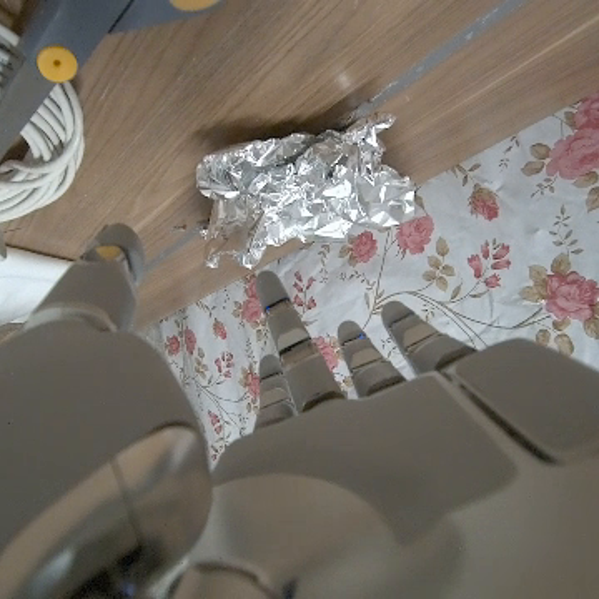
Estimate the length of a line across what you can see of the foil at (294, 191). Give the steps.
True size ≈ 16.0 cm
Edges: (216, 214), (386, 165)
Size in the image = √((386 - 216)² + (214 - 165)²) = 177 px
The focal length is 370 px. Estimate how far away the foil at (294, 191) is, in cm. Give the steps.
Depth = focal length · true size / size in the image = 370 · 16.0 / 177 = 33.4 cm
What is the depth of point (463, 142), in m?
0.462
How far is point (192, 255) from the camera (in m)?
0.571
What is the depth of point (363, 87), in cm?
30.3
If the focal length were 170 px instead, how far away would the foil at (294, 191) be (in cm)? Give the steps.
Depth = focal length · true size / size in the image = 170 · 16.0 / 177 = 15.4 cm
